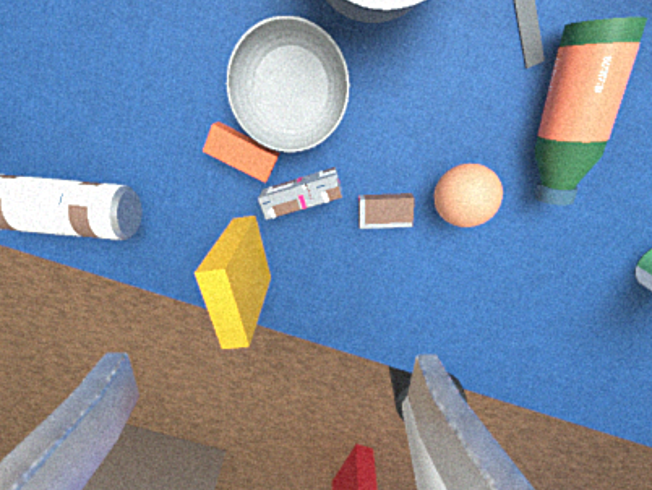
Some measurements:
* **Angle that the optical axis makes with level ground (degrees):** 65 deg
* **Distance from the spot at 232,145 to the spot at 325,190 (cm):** 9.2cm
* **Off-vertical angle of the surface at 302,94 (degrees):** 90 deg
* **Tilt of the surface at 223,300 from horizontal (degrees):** 1 deg
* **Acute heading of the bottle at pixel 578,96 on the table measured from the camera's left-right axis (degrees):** 89 deg
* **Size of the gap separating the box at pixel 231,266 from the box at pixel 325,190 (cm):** 1.9cm
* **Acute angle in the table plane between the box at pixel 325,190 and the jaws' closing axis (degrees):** 20 deg
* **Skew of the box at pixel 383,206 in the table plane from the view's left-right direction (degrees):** 3 deg
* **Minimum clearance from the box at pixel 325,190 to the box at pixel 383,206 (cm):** 1.9cm
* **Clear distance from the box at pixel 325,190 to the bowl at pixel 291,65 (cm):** 2.9cm
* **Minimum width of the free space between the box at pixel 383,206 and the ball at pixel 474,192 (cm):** 1.8cm
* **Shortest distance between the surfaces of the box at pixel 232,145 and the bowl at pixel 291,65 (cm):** 0.9cm
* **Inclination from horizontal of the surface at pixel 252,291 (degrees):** 90 deg
